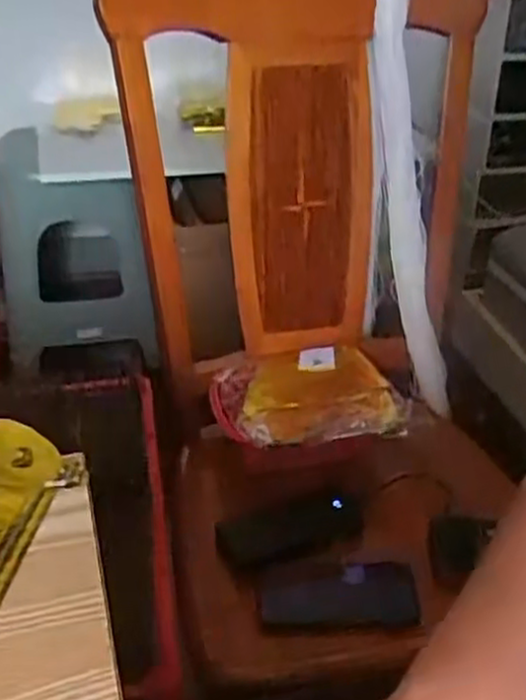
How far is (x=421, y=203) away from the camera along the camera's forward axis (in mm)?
1064

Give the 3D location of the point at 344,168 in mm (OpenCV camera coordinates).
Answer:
(118, -257, 1093)

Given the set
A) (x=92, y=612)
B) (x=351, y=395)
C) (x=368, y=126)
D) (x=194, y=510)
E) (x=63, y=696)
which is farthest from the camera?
(x=368, y=126)

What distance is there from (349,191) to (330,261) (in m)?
0.120

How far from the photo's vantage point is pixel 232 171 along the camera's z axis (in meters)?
1.182

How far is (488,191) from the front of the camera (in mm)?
2218

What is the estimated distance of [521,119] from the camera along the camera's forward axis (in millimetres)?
2193

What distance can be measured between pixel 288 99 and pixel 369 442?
1.449 ft

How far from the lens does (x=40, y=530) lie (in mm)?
407

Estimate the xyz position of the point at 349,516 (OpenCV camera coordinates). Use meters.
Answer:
(0.103, 0.196, 0.880)

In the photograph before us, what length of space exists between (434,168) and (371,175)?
3.89 inches

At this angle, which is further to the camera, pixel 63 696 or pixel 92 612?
pixel 92 612

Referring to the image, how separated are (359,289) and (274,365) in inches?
10.97

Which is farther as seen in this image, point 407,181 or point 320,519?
point 407,181

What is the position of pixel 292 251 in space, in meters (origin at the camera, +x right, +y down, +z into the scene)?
(0.045, -0.144, 1.129)

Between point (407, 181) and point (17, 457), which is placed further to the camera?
point (407, 181)

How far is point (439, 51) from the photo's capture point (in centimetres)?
112.4

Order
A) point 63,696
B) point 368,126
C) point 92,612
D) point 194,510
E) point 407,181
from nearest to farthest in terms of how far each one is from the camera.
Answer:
point 63,696 < point 92,612 < point 194,510 < point 368,126 < point 407,181

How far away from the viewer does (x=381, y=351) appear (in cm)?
110.7

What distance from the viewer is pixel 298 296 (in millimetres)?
1196

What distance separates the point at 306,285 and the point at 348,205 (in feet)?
0.461

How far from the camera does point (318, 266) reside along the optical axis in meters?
1.189

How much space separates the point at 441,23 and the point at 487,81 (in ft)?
3.229
